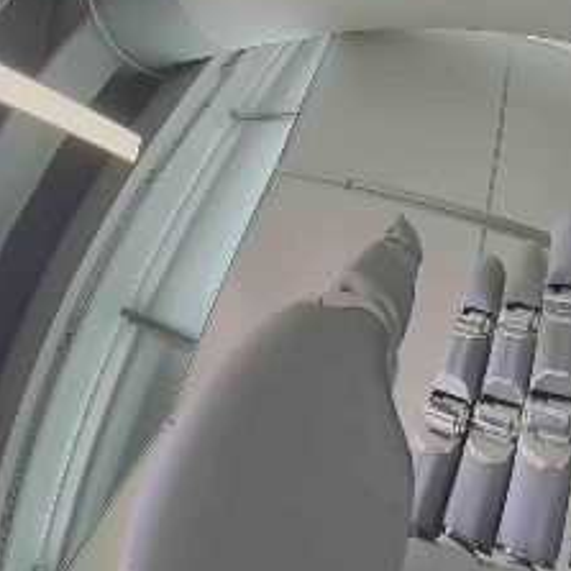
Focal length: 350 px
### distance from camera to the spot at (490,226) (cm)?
Its depth is about 111.8 centimeters.

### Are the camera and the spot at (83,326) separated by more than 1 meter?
Yes.

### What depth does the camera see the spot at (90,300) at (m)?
Roughly 1.800 meters from the viewpoint.

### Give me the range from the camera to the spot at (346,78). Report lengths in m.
Roughly 1.667 meters from the viewpoint.

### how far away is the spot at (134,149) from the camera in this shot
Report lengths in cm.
Around 153.2 centimeters.

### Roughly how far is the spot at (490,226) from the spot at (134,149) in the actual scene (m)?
Roughly 1.520 meters.

